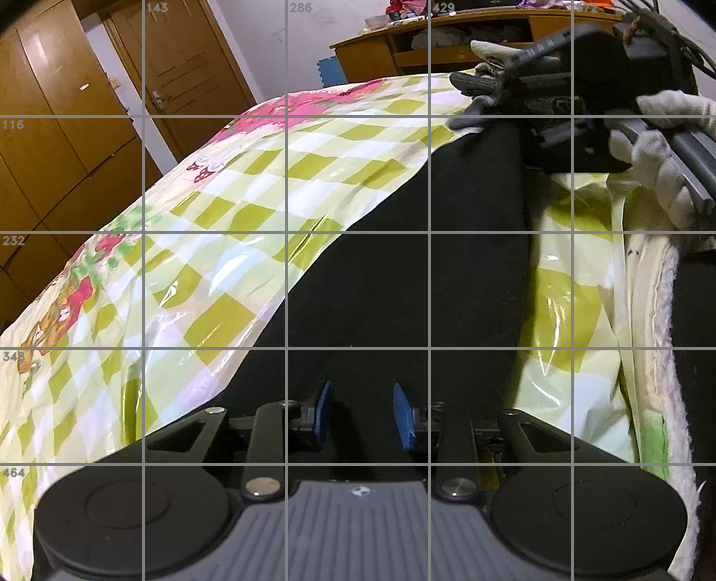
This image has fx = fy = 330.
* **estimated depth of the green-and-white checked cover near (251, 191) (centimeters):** 42.1
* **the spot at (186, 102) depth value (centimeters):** 213.5
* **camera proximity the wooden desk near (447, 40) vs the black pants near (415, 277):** black pants
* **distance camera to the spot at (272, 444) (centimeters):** 7.6
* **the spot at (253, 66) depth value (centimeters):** 226.0
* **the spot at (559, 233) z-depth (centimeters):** 19.9
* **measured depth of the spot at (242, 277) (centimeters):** 29.2
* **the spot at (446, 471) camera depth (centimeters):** 6.5
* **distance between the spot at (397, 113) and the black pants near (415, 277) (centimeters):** 40.1
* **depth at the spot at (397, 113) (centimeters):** 46.9
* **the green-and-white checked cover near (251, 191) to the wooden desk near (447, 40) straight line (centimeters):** 113.4
